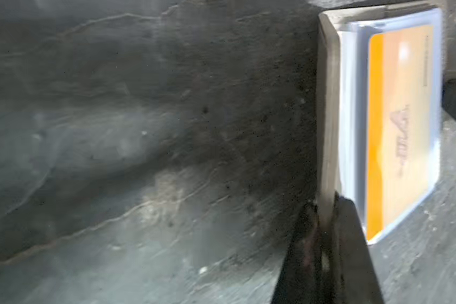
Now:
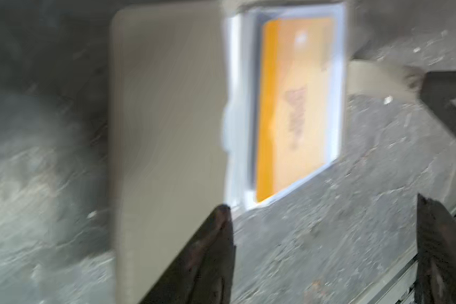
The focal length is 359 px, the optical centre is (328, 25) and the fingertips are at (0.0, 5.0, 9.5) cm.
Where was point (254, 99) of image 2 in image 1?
[361, 124]
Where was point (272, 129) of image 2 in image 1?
[380, 155]
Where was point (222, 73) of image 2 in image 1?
[328, 98]
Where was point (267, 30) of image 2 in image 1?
[372, 45]
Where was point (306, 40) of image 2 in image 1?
[408, 55]
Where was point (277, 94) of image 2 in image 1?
[383, 116]
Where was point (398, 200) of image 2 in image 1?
out of view
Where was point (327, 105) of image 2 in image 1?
[428, 126]
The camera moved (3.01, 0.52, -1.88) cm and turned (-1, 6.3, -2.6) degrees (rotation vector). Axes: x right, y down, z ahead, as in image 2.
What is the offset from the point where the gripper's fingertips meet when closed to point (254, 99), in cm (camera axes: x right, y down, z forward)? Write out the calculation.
Same point in image 1: (361, 124)
Lens distortion: small
Without the rotation = (361, 124) rotated by (1, -6.3, 2.6) degrees = (317, 117)
Disparity in x = 317 − 254 = 63 px
Pixels from centre = 317 − 328 = -11 px
Depth = (focal length × move right − pixels from centre × move ahead) ÷ disparity = (359 × 3.01 − (-11) × (-1.88)) ÷ 63 = (1080.59 − 20.68) ÷ 63 = 1059.91 ÷ 63 = 16.8 cm
Right of the camera ≈ -3.4 cm
Down from the camera ≈ 3.3 cm
Offset = (right, down, depth) − fingertips = (-3.4, 3.3, 16.8) − (0.0, 5.0, 9.5) = (-3.4, -1.7, 7.3) cm
Is that point where the fingertips would close? no
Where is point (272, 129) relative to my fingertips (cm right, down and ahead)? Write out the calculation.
Same point in image 1: (380, 155)
Lens distortion: small
Without the rotation = (380, 155) rotated by (1, -6.3, 2.6) degrees = (334, 148)
Disparity in x = 334 − 272 = 62 px
Pixels from centre = 334 − 328 = 6 px
Depth = (focal length × move right − pixels from centre × move ahead) ÷ disparity = (359 × 3.01 − 6 × (-1.88)) ÷ 62 = (1080.59 − (-11.28)) ÷ 62 = 1091.87 ÷ 62 = 17.6 cm
Right of the camera ≈ -2.8 cm
Down from the camera ≈ 4.8 cm
Offset = (right, down, depth) − fingertips = (-2.8, 4.8, 17.6) − (0.0, 5.0, 9.5) = (-2.8, -0.2, 8.1) cm
Is that point where the fingertips would close? no
